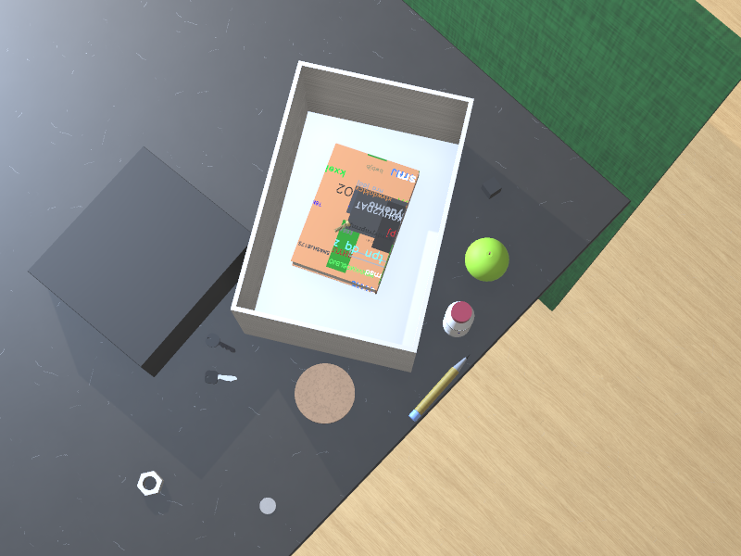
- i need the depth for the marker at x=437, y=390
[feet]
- About 5.1 feet.
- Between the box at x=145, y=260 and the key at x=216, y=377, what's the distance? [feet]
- About 0.7 feet.
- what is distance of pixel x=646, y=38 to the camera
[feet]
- About 4.4 feet.
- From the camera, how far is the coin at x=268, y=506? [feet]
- About 5.0 feet.
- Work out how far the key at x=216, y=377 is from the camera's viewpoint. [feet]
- About 5.1 feet.
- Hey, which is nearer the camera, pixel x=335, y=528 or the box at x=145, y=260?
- The box at x=145, y=260.
